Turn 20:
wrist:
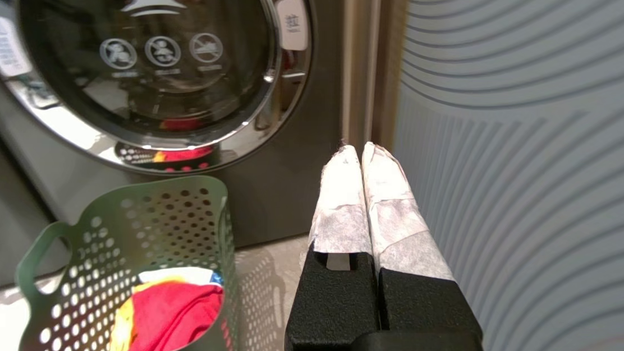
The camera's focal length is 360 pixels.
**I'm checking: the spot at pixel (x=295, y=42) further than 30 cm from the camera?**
yes

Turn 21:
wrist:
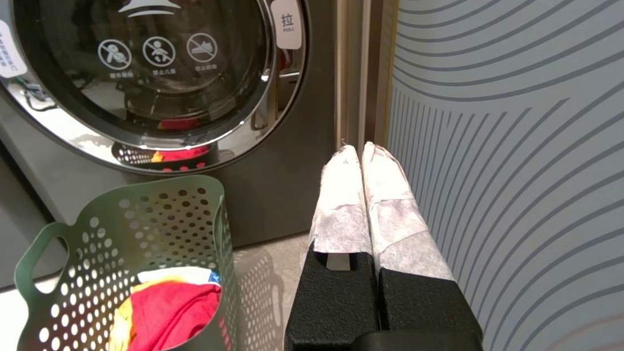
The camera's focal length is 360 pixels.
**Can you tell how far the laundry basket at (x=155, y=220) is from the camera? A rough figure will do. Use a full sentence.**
As far as I can tell, the laundry basket at (x=155, y=220) is 81 cm from the camera.

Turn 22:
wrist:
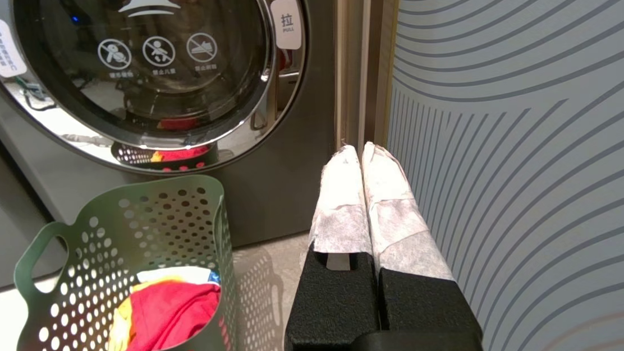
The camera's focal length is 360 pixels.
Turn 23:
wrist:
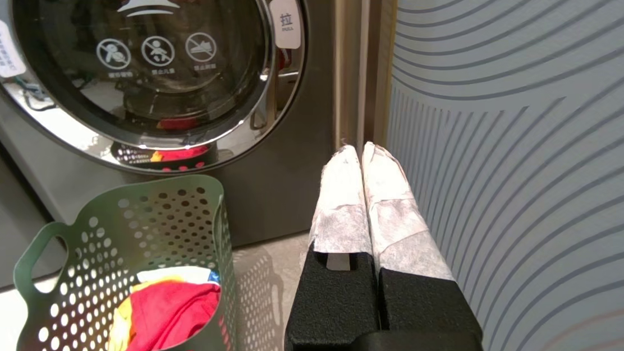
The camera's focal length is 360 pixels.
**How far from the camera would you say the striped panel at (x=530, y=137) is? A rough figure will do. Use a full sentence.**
The distance between the camera and the striped panel at (x=530, y=137) comes out to 21 cm.

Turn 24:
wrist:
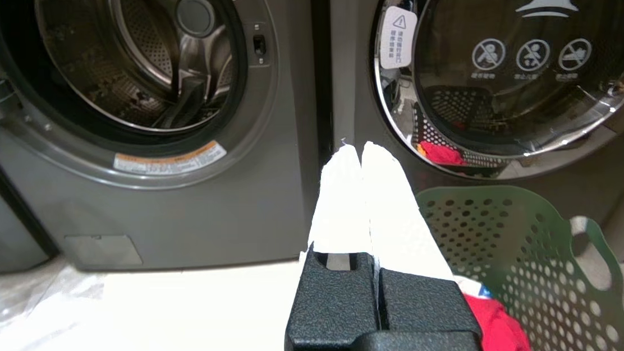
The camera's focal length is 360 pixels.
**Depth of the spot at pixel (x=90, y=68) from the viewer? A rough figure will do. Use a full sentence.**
From the lens, the spot at pixel (x=90, y=68) is about 93 cm away.

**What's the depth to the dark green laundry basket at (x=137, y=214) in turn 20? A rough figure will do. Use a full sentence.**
The dark green laundry basket at (x=137, y=214) in turn 20 has a depth from the camera of 79 cm.

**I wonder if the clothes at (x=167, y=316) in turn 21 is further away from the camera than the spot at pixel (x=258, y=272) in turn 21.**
no

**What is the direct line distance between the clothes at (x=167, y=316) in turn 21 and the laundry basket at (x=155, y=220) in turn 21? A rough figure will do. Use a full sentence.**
In the real scene, the clothes at (x=167, y=316) in turn 21 and the laundry basket at (x=155, y=220) in turn 21 are separated by 21 cm, point to point.

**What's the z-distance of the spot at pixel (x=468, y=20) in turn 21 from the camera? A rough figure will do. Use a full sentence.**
The scene depth at the spot at pixel (x=468, y=20) in turn 21 is 24 cm.

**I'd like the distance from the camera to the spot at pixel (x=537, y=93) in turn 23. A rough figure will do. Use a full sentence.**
As far as I can tell, the spot at pixel (x=537, y=93) in turn 23 is 20 cm from the camera.

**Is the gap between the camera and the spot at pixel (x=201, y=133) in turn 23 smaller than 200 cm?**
yes

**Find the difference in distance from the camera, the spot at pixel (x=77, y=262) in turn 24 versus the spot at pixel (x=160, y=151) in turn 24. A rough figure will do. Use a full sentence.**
The camera's distance to the spot at pixel (x=77, y=262) in turn 24 is greater than its distance to the spot at pixel (x=160, y=151) in turn 24 by 17 cm.

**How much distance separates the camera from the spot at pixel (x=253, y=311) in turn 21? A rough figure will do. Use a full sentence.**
Looking through the camera, the spot at pixel (x=253, y=311) in turn 21 is about 83 cm away.

